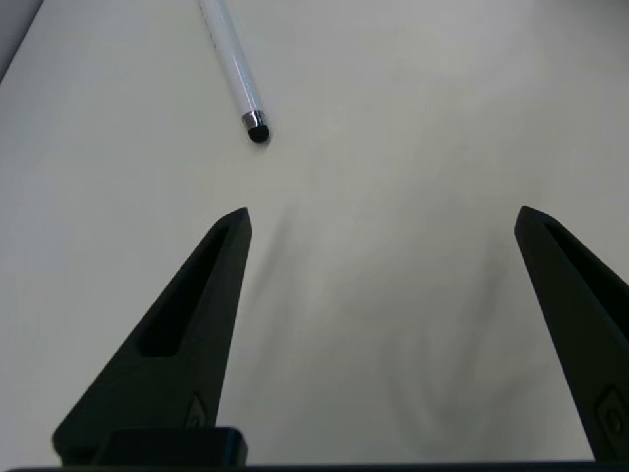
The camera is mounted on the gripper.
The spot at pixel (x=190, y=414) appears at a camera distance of 75 millimetres.
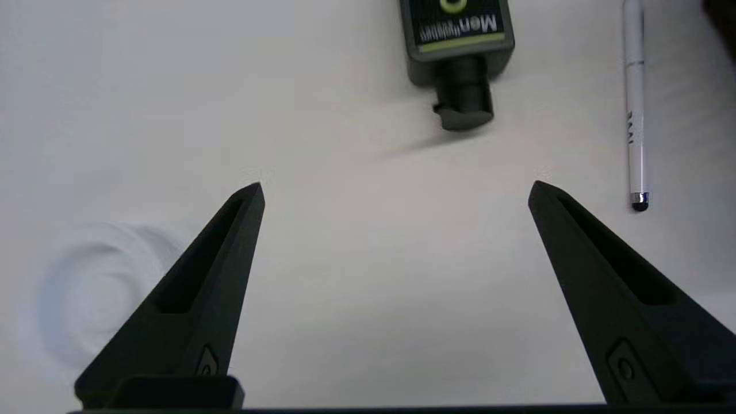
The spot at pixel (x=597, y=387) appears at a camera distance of 218 millimetres.
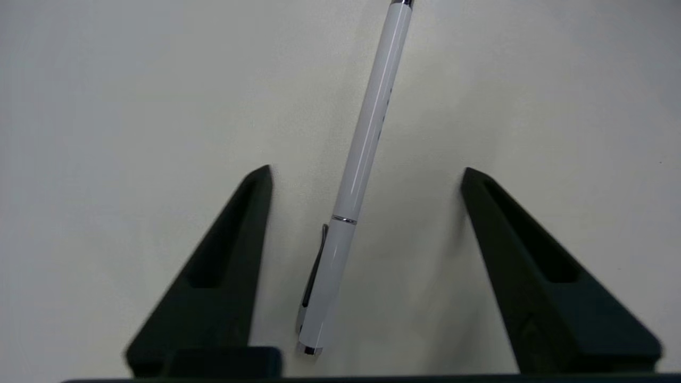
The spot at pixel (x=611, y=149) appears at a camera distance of 133 millimetres.
